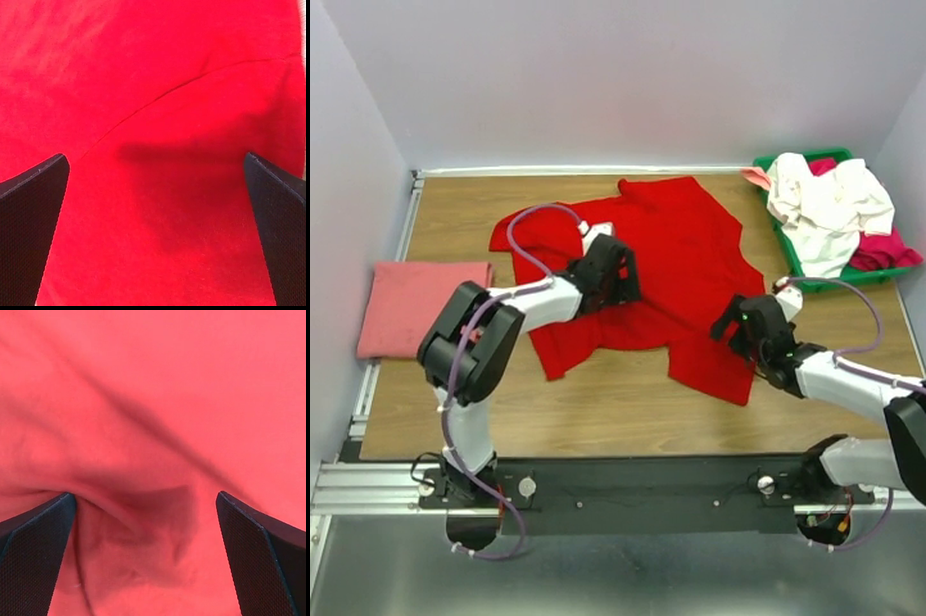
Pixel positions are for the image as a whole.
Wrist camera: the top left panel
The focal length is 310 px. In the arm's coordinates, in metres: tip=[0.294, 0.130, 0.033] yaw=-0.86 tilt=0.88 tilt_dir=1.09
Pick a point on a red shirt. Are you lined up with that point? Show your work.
Red shirt: pixel (149, 49)
Going straight down, the gripper lands at: (169, 155)
Offset right in the image ≈ -0.011 m
Offset up in the image ≈ 0.057 m
Image right, in the arm's axes = (cos(yaw), sin(yaw)) = (cos(-0.86), sin(-0.86)) = (0.652, -0.758)
Image up, in the arm's axes = (-sin(yaw), cos(yaw)) = (0.758, 0.652)
Move = offset right · image right + offset up · image up = -0.011 · (0.652, -0.758) + 0.057 · (0.758, 0.652) = (0.036, 0.046) m
Goal = tip + move = (0.294, 0.130) + (0.036, 0.046) = (0.330, 0.176) m
Length of the move = √(0.036² + 0.046²) = 0.058 m
Lined up (within 0.02 m)? 0.058 ≥ 0.02, so no
